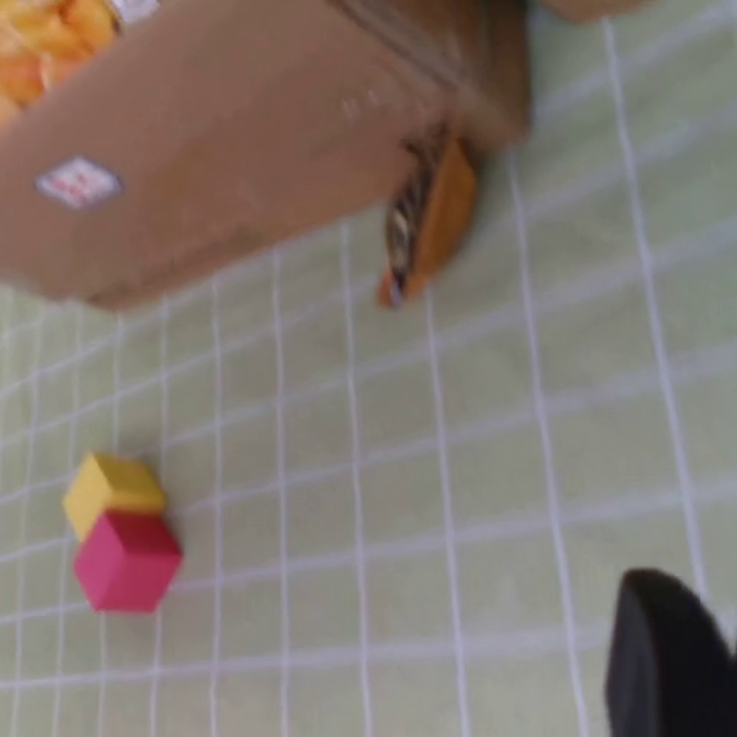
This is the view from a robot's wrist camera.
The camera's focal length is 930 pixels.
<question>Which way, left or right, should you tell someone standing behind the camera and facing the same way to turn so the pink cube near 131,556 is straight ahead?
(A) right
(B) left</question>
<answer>B</answer>
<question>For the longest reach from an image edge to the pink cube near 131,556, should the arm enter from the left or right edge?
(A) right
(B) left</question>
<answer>A</answer>
